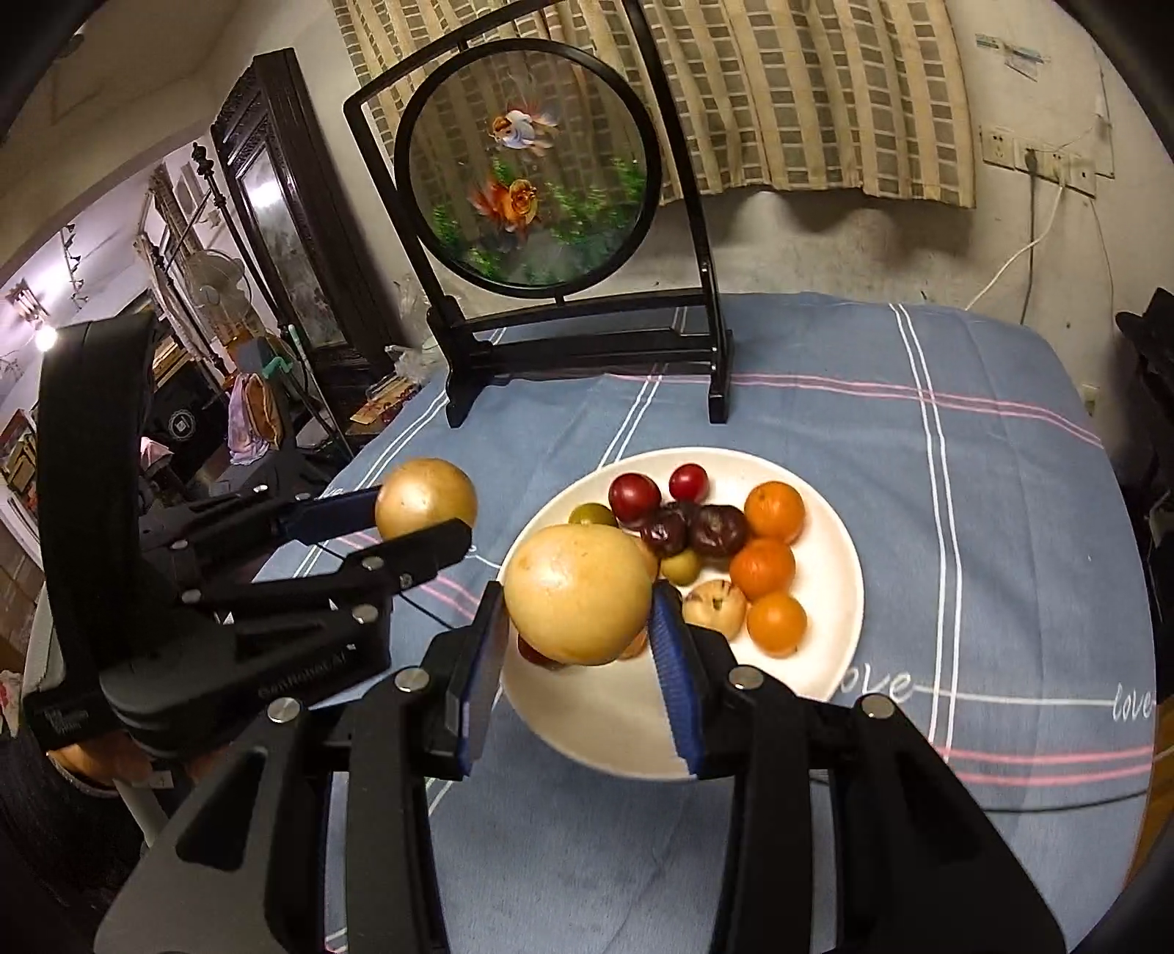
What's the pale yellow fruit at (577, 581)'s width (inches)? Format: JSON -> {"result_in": 1.4}
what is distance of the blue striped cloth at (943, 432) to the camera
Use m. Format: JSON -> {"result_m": 0.305}
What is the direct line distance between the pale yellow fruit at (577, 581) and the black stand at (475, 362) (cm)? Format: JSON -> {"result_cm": 54.4}
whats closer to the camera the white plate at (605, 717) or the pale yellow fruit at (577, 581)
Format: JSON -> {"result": "pale yellow fruit"}
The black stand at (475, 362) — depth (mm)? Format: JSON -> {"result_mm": 595}
